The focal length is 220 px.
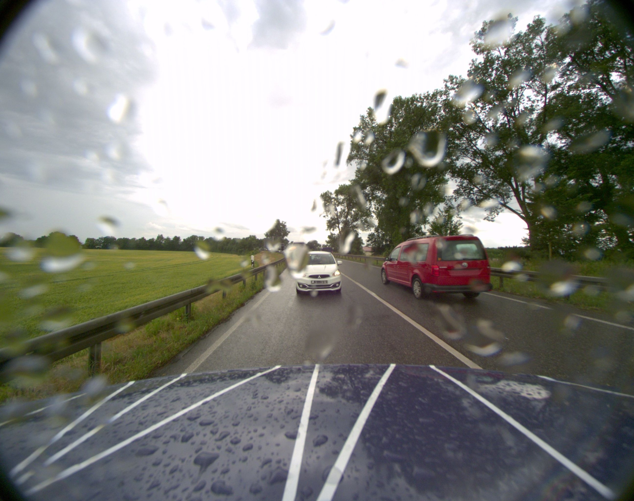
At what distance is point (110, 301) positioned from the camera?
39.2 feet

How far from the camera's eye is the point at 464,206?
37362 mm

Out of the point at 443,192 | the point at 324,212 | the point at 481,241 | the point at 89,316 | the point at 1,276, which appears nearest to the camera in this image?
the point at 481,241

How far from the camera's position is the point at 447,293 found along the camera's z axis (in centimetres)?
512

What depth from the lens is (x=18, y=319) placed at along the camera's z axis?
8520 millimetres

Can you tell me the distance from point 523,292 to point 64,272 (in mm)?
39366

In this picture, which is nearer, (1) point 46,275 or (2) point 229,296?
(2) point 229,296

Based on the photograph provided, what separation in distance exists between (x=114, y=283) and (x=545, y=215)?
31.7 metres

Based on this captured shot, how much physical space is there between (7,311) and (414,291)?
1655 cm

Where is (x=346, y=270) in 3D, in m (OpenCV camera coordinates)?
(2.14, 1.35, 17.01)

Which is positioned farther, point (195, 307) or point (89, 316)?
point (89, 316)

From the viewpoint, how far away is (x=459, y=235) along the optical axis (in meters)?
22.3

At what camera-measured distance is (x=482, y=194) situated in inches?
1383

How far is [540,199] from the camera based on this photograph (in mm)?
14180

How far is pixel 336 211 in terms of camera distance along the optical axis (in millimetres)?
72363

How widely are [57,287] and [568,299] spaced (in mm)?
27493

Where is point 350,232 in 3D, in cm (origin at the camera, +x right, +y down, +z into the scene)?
(977, -619, 6779)

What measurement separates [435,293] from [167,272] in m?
30.8

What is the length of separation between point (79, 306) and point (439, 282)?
15599mm

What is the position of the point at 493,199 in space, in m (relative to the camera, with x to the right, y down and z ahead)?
(25.04, -7.53, 31.71)

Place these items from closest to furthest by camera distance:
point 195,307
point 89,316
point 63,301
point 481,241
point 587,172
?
point 481,241 → point 195,307 → point 89,316 → point 63,301 → point 587,172

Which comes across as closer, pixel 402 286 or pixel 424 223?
pixel 402 286

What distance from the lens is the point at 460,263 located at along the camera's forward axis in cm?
469
